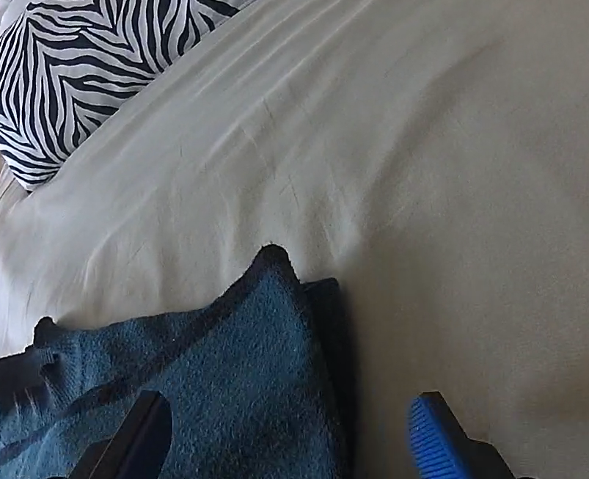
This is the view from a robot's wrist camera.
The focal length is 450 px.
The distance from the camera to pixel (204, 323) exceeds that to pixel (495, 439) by 91 mm.
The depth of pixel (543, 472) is 102 mm.
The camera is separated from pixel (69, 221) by 434 mm.
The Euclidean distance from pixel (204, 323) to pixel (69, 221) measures 303 mm.
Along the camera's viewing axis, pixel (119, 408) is 217 mm out.
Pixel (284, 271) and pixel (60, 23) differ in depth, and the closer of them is pixel (284, 271).
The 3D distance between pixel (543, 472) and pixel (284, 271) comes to 126 mm.
